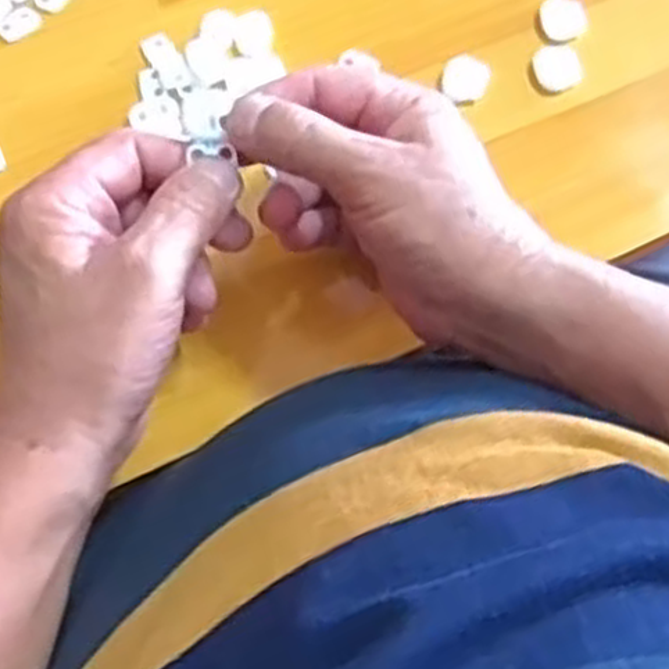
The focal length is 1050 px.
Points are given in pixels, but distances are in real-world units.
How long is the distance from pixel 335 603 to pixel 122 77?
301mm

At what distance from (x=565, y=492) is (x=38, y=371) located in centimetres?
16.9

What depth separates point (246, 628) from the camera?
283 millimetres

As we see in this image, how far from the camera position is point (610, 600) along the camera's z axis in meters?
0.267

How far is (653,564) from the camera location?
275 mm

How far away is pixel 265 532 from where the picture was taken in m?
0.311

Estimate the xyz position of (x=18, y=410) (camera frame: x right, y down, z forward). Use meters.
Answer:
(-0.100, 0.023, 0.341)

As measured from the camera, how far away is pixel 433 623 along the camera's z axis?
0.837ft

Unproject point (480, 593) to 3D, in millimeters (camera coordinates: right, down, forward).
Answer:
(37, 64, 261)

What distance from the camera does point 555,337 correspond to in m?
0.360

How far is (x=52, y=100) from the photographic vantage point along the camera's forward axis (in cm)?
48.0

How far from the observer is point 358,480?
313 millimetres

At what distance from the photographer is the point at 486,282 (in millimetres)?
356

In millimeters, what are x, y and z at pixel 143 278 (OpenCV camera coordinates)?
(-61, -19, 342)
